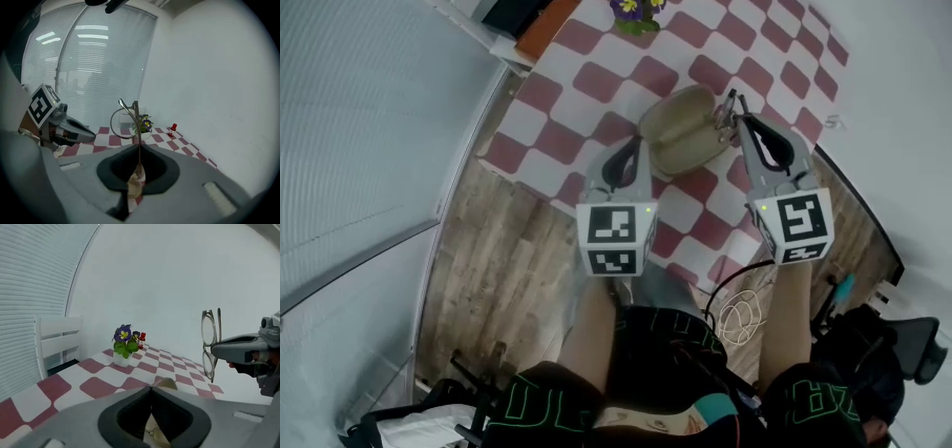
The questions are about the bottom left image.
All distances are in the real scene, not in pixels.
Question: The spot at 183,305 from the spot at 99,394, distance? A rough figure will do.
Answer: 70 cm

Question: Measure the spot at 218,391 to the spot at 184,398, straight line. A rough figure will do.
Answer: 42 cm

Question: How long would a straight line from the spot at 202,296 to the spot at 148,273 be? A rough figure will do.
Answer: 45 cm

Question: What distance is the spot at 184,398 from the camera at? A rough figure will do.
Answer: 7 cm

